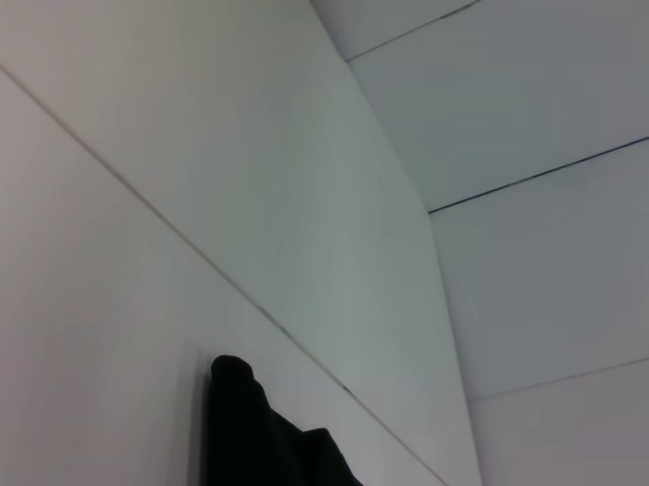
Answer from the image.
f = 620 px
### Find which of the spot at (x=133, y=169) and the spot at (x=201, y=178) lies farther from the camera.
The spot at (x=201, y=178)

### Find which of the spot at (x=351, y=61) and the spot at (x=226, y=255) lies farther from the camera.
The spot at (x=351, y=61)

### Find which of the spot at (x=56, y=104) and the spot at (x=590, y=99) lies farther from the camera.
The spot at (x=590, y=99)

